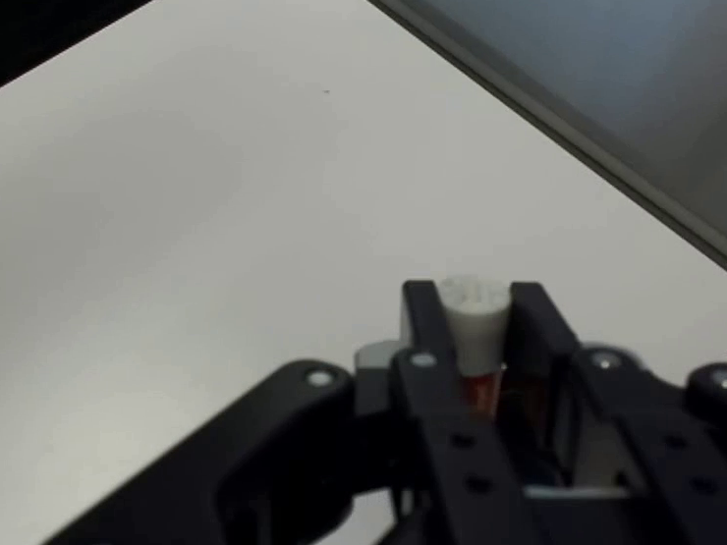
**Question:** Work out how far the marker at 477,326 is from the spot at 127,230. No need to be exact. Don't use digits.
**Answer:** three hundred millimetres

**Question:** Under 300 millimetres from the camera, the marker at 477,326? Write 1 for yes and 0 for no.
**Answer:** 1

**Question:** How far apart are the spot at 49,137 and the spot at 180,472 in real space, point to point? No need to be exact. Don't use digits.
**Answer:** three hundred ninety-six millimetres

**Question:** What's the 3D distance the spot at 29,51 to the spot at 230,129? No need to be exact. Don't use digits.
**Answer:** one thousand three hundred twenty-five millimetres

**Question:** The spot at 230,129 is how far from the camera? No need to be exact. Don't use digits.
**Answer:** four hundred fifty-two millimetres

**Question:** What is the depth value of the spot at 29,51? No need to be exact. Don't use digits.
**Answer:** one thousand five hundred forty-one millimetres

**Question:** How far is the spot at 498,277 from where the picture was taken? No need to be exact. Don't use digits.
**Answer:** four hundred twenty-three millimetres

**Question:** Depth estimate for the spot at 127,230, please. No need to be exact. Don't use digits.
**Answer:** four hundred fifteen millimetres

